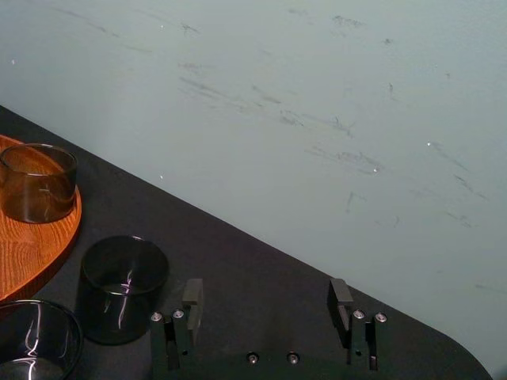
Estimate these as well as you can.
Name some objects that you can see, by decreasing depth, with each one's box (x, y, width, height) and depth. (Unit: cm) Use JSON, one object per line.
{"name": "dark glass cup", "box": [0, 144, 77, 79], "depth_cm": 29.3}
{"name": "dark glass cup", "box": [76, 236, 94, 109], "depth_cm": 28.4}
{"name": "round wooden tray", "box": [0, 135, 82, 167], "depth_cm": 28.0}
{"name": "dark glass cup", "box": [0, 300, 83, 80], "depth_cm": 20.7}

